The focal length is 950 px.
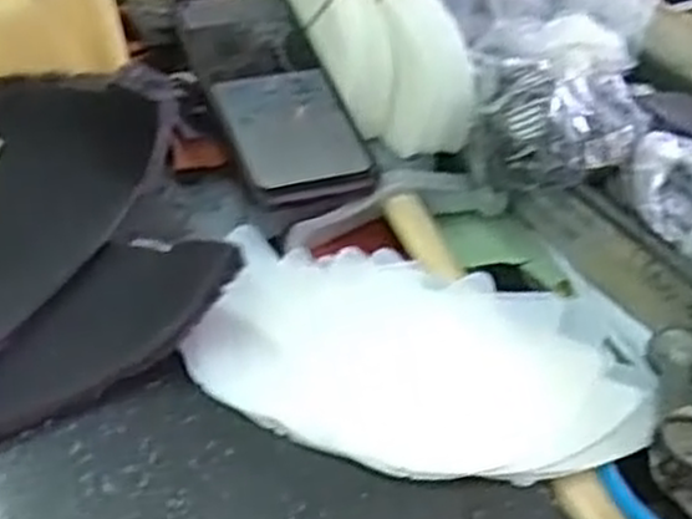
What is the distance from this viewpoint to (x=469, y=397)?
437 mm

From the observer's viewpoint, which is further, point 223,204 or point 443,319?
point 223,204

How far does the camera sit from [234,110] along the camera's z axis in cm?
53.6

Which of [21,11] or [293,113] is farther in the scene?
[293,113]

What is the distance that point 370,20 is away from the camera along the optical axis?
22.65 inches

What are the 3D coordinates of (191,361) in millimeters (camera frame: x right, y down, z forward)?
(-75, 49, 455)

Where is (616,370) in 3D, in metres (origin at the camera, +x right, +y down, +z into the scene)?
(0.129, 0.054, 0.470)

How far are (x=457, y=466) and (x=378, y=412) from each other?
42 mm

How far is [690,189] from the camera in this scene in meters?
0.503

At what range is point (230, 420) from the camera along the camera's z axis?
0.437 m

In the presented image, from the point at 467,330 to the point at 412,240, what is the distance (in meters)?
0.079

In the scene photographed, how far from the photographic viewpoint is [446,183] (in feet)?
1.808

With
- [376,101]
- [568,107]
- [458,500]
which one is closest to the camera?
[458,500]

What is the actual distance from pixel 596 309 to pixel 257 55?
242mm

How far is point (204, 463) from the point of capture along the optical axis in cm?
42.0

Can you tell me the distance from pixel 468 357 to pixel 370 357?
0.151ft

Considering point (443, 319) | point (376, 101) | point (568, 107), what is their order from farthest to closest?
point (376, 101)
point (568, 107)
point (443, 319)

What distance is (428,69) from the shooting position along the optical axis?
568 millimetres

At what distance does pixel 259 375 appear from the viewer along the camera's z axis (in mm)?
442

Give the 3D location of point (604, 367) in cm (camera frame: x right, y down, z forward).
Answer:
(12.3, 5.2, 46.9)

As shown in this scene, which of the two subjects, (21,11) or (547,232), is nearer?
(21,11)

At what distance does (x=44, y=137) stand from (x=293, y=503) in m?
0.232

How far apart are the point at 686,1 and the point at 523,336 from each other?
75.6cm
